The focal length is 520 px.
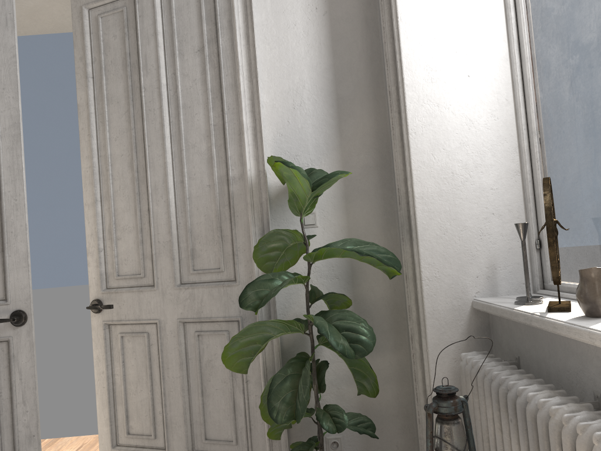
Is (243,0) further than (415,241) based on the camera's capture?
Yes

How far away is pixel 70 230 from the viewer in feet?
136

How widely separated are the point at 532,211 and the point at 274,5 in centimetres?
155

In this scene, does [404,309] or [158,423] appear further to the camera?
[158,423]

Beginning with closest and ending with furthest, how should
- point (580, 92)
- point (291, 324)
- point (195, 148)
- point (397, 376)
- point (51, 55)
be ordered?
point (580, 92), point (291, 324), point (397, 376), point (195, 148), point (51, 55)

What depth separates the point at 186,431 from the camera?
265 cm

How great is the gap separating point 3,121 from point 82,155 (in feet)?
1.52

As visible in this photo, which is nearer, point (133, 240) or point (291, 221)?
point (291, 221)

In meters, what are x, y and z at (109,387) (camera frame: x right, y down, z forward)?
(-1.05, 0.86, 2.85)

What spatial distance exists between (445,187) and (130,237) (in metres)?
1.67

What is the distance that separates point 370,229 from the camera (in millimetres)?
2524

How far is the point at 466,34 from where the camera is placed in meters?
2.20

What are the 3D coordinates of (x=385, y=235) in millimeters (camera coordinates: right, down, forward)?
(411, 25, 2524)

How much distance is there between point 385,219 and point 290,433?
3.68 feet

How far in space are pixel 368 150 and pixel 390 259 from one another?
68 cm

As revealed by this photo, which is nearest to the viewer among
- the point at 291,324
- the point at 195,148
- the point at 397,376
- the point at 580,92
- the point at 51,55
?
the point at 580,92

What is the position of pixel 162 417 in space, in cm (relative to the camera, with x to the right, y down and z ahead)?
(-72, 98, 273)

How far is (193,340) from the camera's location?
8.74ft

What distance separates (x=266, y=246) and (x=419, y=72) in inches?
39.4

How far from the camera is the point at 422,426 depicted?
2.21 meters

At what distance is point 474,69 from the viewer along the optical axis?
2193 millimetres

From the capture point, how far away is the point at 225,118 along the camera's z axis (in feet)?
8.45

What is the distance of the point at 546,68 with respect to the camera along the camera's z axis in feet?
6.57
